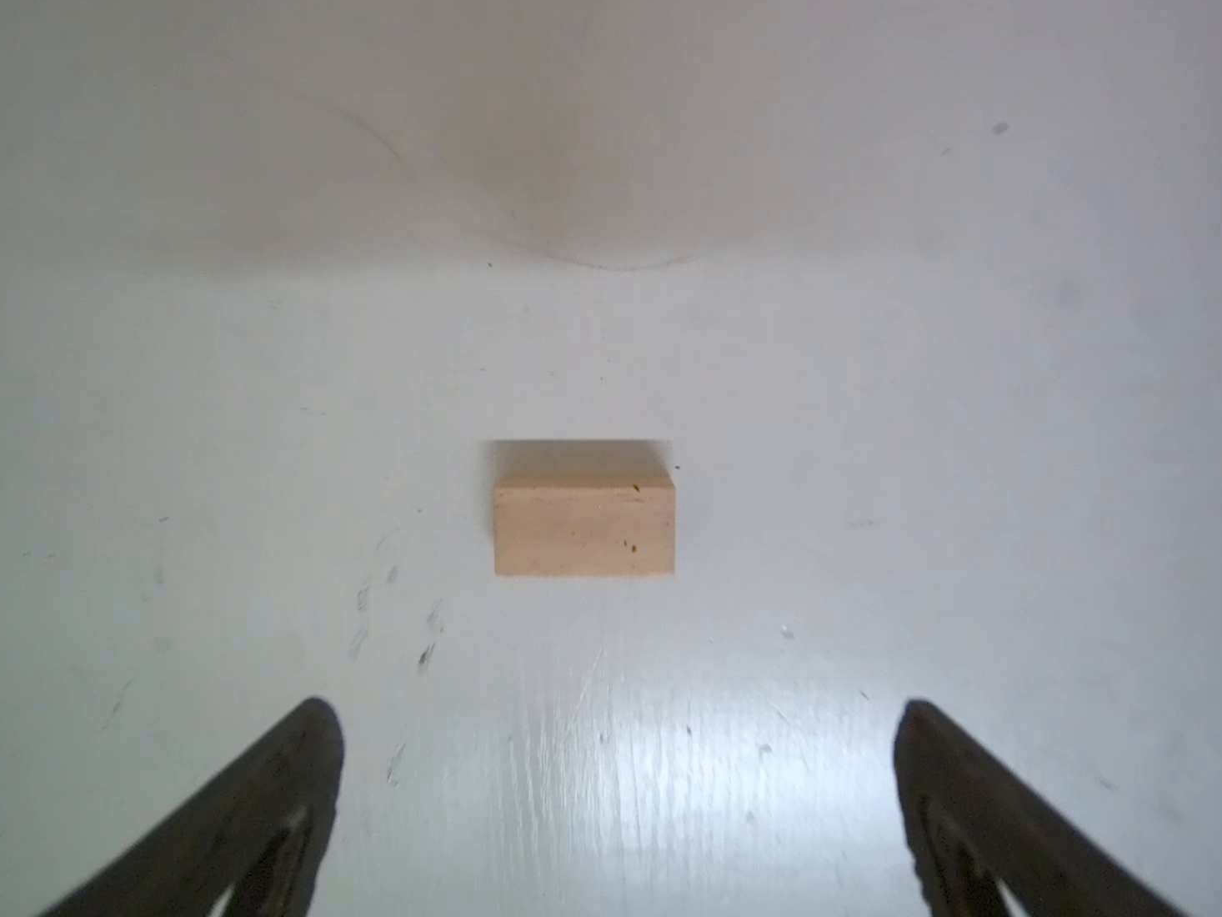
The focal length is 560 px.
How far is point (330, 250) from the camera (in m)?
0.183
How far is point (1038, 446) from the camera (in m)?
0.191
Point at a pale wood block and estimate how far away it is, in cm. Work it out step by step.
Location: (573, 526)
Endpoints: (494, 526), (674, 526)
Apparent size = 674 - 494 = 180 px
True size ≈ 5.7 cm
Depth = focal length * true size / apparent size = 560 * 5.7 / 180 = 17.7 cm
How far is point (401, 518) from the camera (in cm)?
19.1
